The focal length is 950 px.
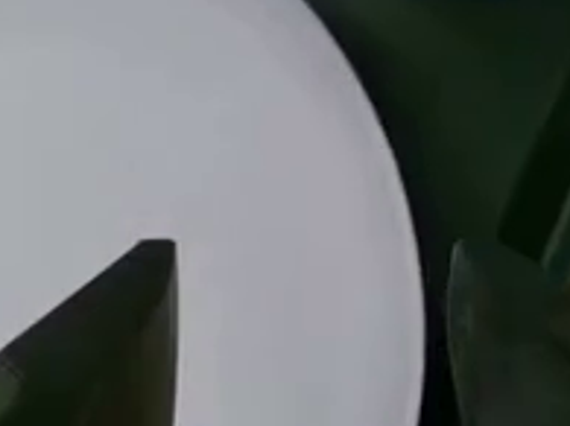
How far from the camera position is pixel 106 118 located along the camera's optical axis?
0.942 feet

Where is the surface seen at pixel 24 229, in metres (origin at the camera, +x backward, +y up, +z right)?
(-0.301, -0.005, -0.084)

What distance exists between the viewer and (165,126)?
0.28 metres

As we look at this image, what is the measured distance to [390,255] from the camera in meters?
0.24

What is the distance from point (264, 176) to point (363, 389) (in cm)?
6.3

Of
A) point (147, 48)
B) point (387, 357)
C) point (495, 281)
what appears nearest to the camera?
point (495, 281)

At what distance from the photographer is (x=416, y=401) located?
0.24 metres

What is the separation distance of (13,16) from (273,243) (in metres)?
0.11

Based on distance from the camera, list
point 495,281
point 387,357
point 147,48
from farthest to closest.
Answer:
1. point 147,48
2. point 387,357
3. point 495,281

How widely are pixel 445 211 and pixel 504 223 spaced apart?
0.02m

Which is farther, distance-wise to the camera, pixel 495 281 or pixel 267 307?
pixel 267 307

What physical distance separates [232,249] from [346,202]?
0.04 meters

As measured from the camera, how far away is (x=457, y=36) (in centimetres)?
25.4

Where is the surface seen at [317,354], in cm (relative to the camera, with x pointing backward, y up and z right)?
(-26.3, -3.8, 0.8)

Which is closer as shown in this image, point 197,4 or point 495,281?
point 495,281

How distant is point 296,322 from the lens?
10.49 inches

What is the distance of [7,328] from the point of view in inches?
12.00

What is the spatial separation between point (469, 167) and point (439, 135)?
0.01 m

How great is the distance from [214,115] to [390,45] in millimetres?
54

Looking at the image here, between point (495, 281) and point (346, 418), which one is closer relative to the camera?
point (495, 281)

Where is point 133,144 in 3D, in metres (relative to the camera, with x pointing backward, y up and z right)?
(-0.285, 0.021, -0.046)

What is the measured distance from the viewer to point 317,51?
0.24m

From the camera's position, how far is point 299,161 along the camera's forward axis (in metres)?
0.26
